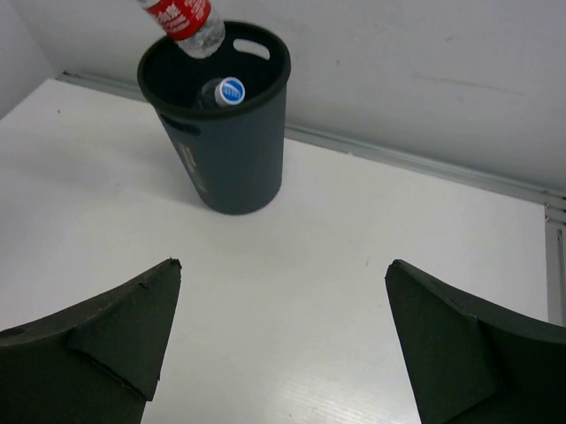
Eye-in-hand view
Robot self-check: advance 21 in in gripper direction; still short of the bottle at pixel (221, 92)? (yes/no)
No
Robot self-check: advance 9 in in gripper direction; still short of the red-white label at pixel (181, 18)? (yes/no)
Yes
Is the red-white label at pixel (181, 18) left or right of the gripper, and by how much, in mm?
113 mm to the left
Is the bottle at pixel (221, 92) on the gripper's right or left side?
Left
